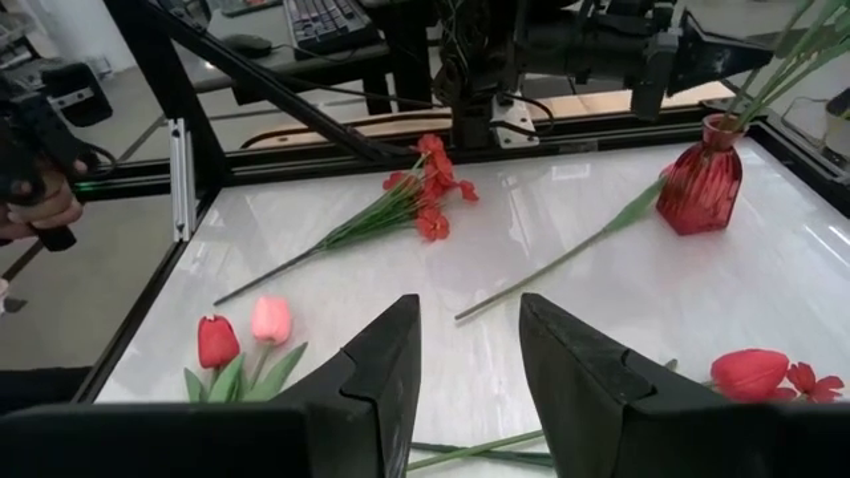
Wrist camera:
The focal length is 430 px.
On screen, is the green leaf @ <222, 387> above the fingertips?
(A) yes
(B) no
B
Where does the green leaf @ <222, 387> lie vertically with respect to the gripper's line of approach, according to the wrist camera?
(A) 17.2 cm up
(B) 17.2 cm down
B
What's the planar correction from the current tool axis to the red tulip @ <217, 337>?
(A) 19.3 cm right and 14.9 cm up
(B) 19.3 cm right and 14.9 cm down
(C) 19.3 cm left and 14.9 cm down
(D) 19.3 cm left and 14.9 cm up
C
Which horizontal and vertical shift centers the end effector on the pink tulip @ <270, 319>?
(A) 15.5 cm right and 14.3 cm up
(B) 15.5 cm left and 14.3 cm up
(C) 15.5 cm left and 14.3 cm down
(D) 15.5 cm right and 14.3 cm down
C
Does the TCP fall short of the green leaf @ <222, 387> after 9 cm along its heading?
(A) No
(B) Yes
B
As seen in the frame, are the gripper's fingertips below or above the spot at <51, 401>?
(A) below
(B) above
B
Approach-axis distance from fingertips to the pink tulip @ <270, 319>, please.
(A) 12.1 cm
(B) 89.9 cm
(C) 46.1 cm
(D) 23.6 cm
D
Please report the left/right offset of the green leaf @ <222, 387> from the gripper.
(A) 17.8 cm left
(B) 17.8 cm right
A
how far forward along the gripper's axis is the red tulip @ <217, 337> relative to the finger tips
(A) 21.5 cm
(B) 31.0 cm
A
